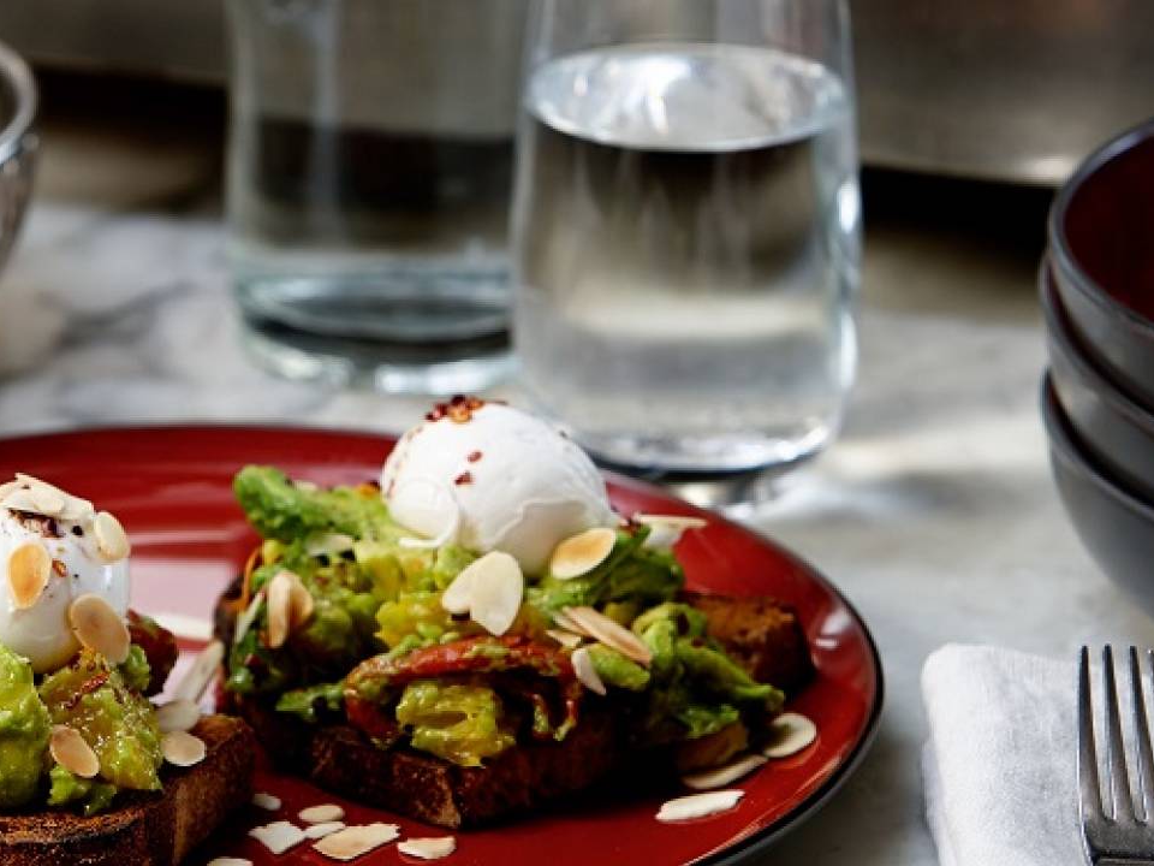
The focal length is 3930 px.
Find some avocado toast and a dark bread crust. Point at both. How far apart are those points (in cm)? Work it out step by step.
Avocado toast: pixel (489, 632), depth ≈ 77.1 cm
Dark bread crust: pixel (522, 763), depth ≈ 76.0 cm
Gap across the image ≈ 2.6 cm
Depth gap = 77.1 − 76.0 = 1.1 cm
Distance = √(gap across the image² + depth gap²) = √(2.6² + 1.1²) = 2.8 cm
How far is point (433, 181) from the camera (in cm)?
102.9
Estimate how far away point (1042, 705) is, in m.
0.793
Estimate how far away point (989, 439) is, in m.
1.012
